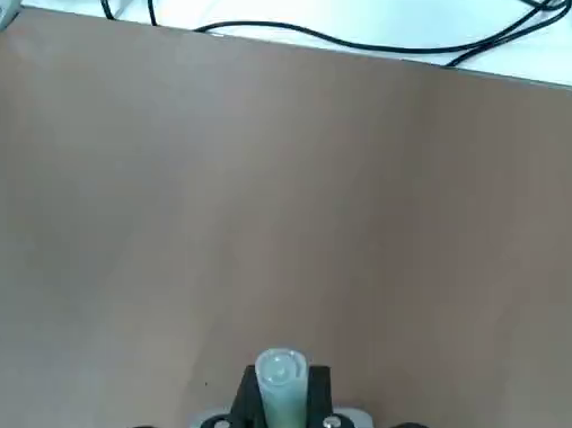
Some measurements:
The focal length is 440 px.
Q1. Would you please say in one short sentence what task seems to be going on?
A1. The gripper appears to be holding a pale, translucent, tube-like object, perhaps to move it somewhere.

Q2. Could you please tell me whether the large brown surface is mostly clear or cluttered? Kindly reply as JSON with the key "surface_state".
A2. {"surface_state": "mostly clear"}

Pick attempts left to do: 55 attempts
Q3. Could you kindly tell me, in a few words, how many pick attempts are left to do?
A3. 55 attempts

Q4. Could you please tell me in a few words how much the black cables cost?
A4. Sorry, the photo can't show that.

Q5. Less than 200 mm from the camera: is that where the spot seen at [281, 408] is?
A5. yep

